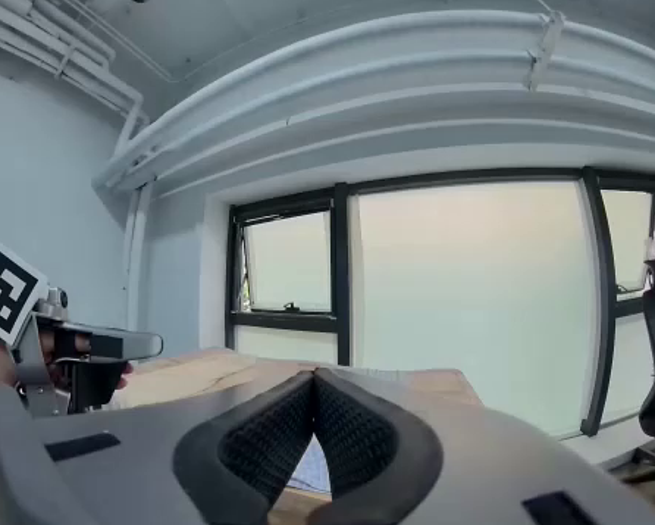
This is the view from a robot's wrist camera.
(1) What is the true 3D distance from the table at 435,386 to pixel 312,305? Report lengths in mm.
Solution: 996
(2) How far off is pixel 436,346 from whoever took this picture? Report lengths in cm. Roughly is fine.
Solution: 122
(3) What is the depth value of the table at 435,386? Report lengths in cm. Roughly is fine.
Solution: 73
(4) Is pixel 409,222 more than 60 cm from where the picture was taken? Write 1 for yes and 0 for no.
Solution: 1
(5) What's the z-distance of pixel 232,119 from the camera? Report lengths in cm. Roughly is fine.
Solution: 102
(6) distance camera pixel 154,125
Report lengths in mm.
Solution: 970
